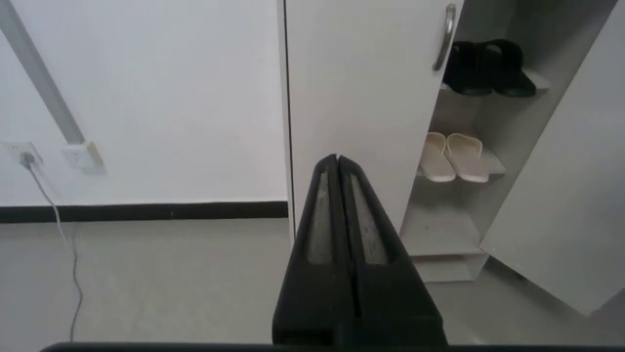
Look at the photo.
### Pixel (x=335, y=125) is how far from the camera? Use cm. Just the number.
51.6

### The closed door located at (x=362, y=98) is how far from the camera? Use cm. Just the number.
49.0

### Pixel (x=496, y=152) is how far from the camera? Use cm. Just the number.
73.0

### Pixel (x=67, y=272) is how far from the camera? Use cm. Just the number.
87.6

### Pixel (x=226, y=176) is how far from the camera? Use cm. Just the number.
90.8

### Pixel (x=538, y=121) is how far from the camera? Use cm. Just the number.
59.2

